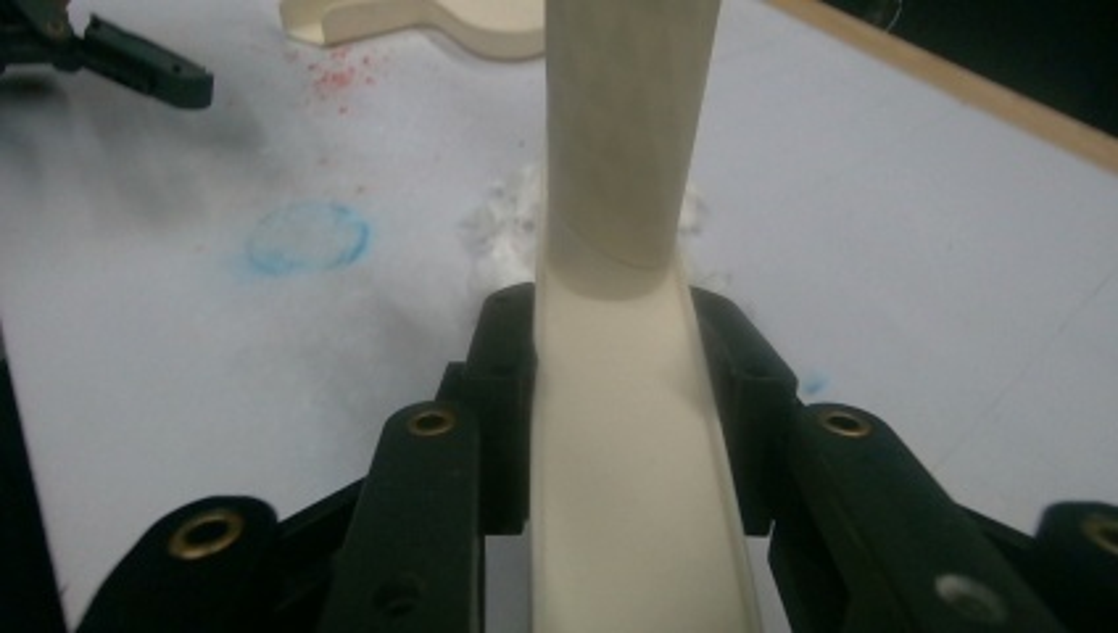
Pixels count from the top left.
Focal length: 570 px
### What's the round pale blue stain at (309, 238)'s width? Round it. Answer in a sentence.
The width of the round pale blue stain at (309, 238) is 5 cm.

